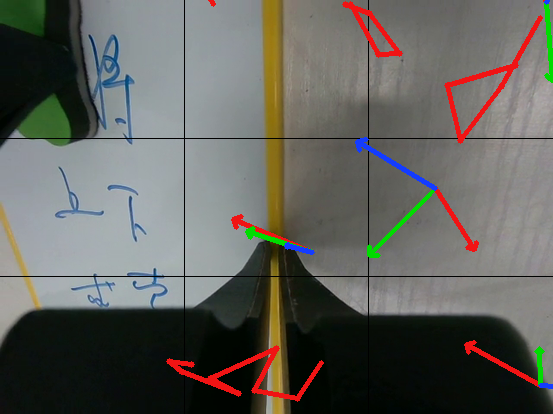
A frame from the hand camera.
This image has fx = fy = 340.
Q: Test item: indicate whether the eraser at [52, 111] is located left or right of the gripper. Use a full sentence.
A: Aligning the TCP with the eraser at [52, 111] requires a shift to the left.
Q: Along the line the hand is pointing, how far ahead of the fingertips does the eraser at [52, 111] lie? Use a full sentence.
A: The gripper's remaining advance to be level with the eraser at [52, 111] is 43 mm.
